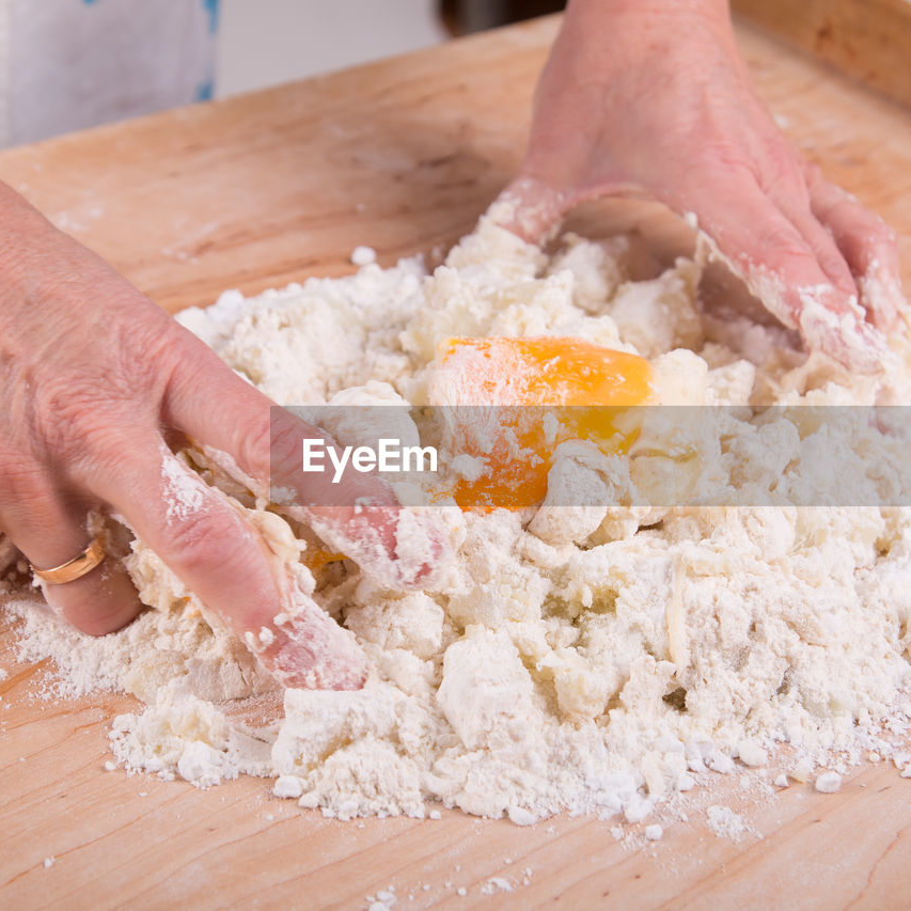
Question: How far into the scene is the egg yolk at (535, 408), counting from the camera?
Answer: Roughly 37.3 centimetres.

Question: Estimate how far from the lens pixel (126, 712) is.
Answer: Roughly 35.4 centimetres.

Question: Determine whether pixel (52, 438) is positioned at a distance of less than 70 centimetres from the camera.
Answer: Yes.

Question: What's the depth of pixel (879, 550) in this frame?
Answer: Roughly 38.9 centimetres.

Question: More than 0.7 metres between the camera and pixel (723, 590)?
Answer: No.

